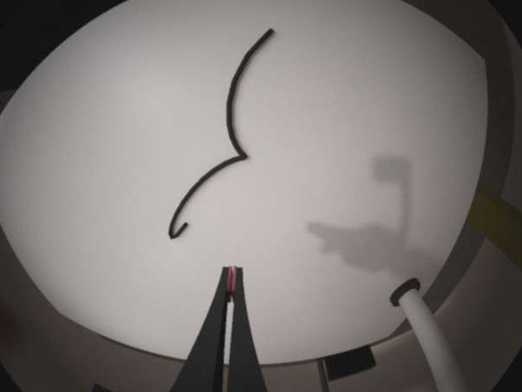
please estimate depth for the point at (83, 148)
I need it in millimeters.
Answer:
177
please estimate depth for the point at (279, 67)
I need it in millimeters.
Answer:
160
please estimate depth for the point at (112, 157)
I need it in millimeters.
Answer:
188
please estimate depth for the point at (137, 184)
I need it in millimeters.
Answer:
205
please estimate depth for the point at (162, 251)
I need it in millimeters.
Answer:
249
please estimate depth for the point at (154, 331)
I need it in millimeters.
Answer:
379
